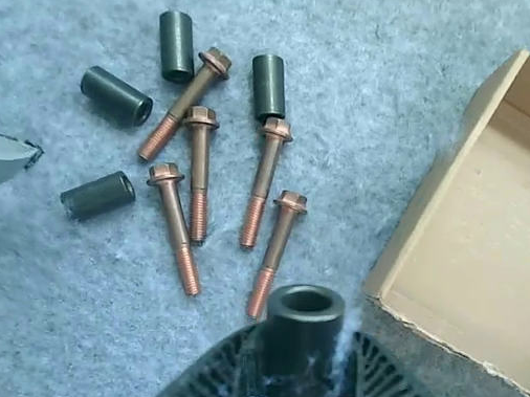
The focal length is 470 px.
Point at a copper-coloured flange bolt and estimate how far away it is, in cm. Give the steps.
Location: (164, 175)
Opposite edges: (160, 164), (198, 275)
Apparent size = √((198 - 160)² + (275 - 164)²) = 117 px
True size ≈ 6.5 cm
Depth = focal length × true size / apparent size = 470 × 6.5 / 117 = 26.1 cm
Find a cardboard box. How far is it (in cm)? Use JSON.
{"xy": [514, 261], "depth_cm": 29.1}
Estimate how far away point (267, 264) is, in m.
0.269
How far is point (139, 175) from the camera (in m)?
0.272
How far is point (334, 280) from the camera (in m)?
0.280
